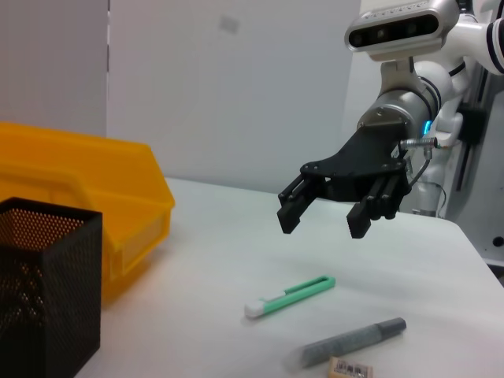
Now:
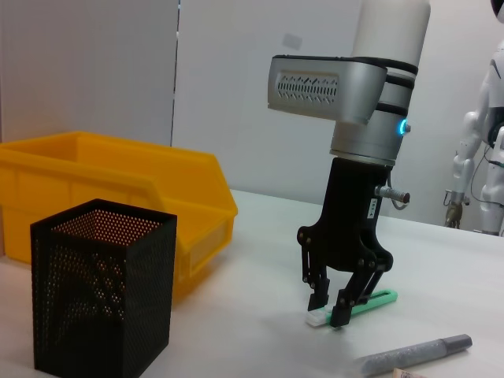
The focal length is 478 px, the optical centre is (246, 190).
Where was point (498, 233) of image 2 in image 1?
[434, 212]
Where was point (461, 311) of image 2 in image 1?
[397, 294]
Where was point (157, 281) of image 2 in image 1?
[81, 283]
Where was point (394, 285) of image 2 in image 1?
[331, 270]
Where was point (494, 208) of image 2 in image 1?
[431, 188]
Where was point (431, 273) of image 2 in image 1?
[369, 257]
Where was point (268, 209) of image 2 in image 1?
[210, 198]
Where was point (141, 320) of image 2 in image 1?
[64, 326]
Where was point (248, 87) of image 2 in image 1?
[186, 72]
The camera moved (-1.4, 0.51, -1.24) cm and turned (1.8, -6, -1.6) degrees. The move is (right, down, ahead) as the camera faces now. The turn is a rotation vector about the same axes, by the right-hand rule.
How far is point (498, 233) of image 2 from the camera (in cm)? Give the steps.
Same point in image 1: (434, 212)
Lens distortion: small
Without the rotation = (434, 212) rotated by (-1.8, 6, 1.6) degrees = (494, 235)
Disparity in x = 494 − 498 = -4 px, too small to triangulate
Estimated depth ≈ 178.9 cm
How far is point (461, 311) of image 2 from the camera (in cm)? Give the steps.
Same point in image 1: (397, 294)
Lens distortion: small
Without the rotation = (397, 294) rotated by (-1.8, 6, 1.6) degrees = (452, 319)
Disparity in x = 452 − 461 = -9 px, too small to triangulate
Estimated depth ≈ 49.7 cm
